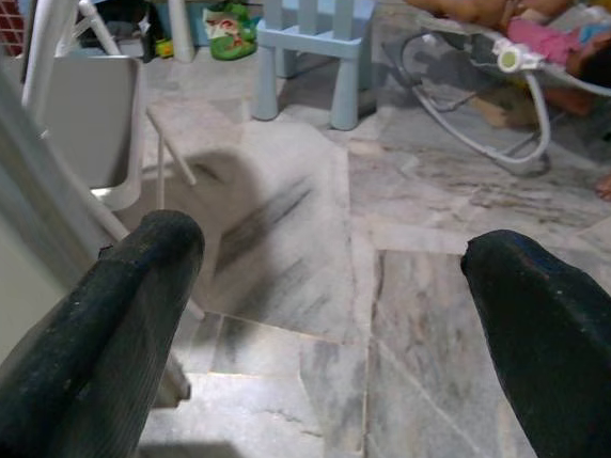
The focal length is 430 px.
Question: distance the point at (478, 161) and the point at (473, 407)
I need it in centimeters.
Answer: 66.0

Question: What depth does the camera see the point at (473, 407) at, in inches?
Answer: 30.7

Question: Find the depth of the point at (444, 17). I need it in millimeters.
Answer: 1160

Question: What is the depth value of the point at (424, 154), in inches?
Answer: 46.7

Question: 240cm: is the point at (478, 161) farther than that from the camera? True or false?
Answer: False.

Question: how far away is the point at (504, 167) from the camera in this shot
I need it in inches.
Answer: 46.1

